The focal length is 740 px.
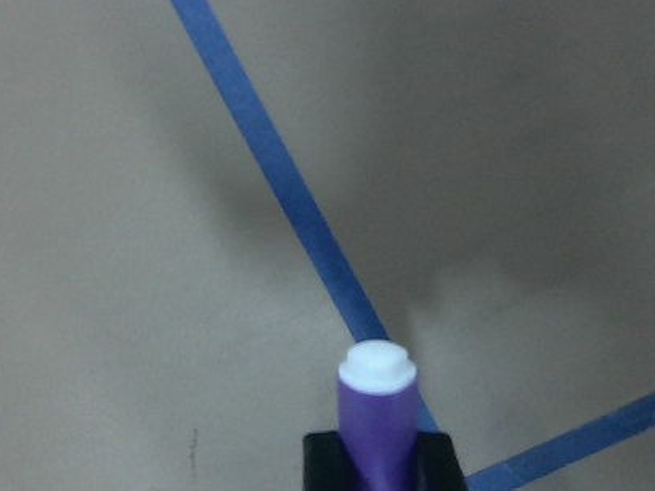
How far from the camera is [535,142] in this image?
22.2 centimetres

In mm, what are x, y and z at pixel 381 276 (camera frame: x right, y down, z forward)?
(17, 10, 232)

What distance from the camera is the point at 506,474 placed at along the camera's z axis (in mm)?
240

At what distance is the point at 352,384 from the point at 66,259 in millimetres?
130

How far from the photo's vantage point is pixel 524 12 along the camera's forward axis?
0.22 m

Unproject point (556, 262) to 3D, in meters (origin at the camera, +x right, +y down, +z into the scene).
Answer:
(0.069, 0.005, 0.227)

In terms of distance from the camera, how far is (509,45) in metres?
0.22

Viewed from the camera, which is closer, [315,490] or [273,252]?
[315,490]

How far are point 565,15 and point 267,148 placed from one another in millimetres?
96

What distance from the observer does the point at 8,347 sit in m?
0.24

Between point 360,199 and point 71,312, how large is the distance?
0.329 ft

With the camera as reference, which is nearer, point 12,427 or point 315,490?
point 315,490

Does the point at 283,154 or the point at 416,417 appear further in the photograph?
the point at 283,154

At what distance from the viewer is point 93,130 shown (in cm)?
23.0

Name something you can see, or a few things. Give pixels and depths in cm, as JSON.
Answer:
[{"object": "purple pen", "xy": [376, 417], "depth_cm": 14.6}]

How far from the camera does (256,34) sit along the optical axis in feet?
0.73

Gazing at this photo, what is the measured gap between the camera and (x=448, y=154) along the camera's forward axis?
0.22 m

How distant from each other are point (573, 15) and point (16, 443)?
0.22 m
